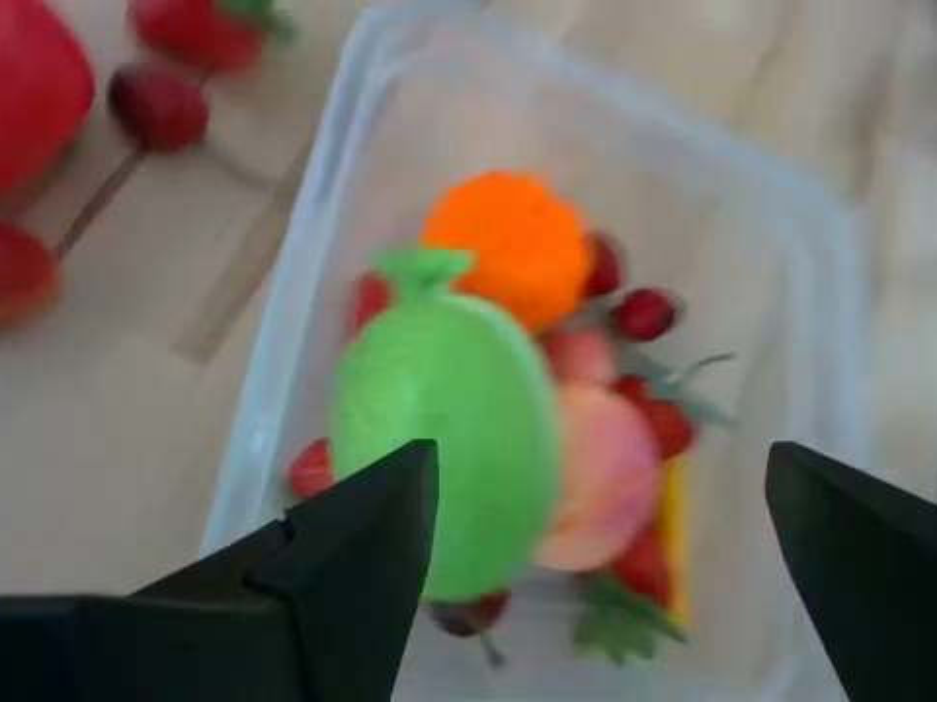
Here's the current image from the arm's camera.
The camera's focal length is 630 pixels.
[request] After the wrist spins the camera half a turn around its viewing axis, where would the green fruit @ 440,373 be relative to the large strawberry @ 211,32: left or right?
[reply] Left.
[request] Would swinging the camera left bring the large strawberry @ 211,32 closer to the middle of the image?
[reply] Yes.
